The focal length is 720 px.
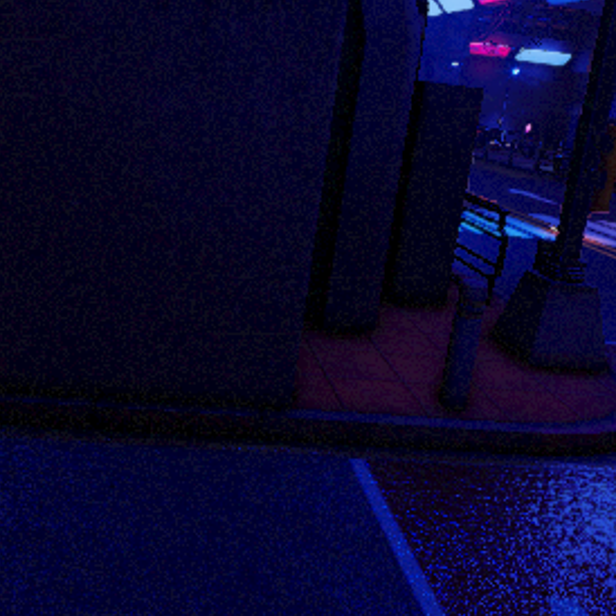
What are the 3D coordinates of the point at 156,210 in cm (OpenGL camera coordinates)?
(-111, 72, -504)

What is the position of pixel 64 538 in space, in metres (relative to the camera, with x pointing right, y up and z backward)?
(-1.40, -1.27, -4.14)

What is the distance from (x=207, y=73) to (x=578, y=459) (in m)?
4.22

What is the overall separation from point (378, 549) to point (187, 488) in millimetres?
1251

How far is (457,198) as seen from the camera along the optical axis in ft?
29.1

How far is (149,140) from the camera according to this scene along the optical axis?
4.87 meters

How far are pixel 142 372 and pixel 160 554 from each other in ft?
5.21

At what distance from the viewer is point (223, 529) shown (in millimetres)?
4486

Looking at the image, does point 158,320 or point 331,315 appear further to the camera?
point 331,315

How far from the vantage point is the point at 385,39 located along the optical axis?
6795mm

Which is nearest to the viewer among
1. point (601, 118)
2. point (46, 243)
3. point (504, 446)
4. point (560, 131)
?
point (46, 243)

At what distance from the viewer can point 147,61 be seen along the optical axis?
4.70 meters

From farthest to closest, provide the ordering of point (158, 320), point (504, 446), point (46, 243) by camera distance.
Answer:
point (504, 446)
point (158, 320)
point (46, 243)

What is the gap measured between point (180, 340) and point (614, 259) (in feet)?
40.3

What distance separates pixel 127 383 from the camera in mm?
5415

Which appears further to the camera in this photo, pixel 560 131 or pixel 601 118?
pixel 560 131

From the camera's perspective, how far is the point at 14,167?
475cm

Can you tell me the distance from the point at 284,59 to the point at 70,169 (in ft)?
5.55

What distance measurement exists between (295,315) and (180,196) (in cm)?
126

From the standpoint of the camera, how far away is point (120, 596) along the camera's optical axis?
12.5 feet

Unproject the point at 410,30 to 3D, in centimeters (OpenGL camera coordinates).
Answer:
(98, 274, -689)

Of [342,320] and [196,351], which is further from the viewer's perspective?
[342,320]

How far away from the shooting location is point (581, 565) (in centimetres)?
481
